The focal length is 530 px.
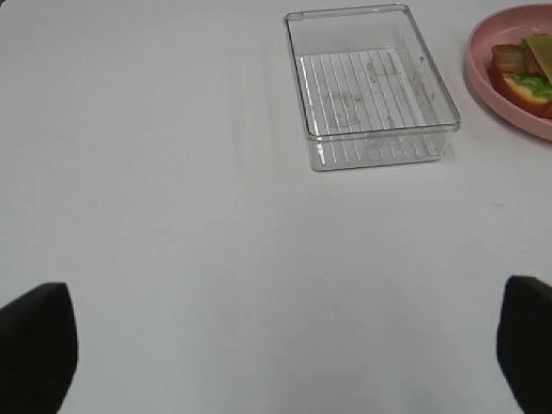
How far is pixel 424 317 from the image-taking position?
15.25 inches

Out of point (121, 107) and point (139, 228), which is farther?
point (121, 107)

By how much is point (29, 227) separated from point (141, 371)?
0.541 feet

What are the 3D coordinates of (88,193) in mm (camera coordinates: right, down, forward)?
(-163, -12, 465)

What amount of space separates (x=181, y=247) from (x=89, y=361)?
10.5 centimetres

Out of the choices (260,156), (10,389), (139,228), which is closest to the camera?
(10,389)

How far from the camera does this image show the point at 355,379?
0.361m

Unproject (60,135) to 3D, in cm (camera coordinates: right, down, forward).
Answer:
(-20.6, -6.9, 51.0)

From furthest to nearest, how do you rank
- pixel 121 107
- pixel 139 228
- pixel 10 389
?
pixel 121 107, pixel 139 228, pixel 10 389

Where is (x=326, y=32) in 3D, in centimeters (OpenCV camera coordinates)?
(5.6, -19.2, 57.1)

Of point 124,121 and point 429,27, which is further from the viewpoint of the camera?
point 429,27

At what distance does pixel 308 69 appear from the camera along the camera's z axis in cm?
57.1

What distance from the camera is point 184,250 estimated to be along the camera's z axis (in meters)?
0.427

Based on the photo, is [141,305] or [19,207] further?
[19,207]

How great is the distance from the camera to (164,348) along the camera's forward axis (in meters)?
0.378

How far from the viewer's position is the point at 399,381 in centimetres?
35.9

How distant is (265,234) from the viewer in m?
0.435

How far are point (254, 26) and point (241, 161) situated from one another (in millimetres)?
218

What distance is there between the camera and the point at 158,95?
0.545m

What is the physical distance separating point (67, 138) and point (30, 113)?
5.7 centimetres

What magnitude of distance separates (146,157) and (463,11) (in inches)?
16.65

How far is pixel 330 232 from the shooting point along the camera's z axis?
17.15 inches

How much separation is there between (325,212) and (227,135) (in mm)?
130
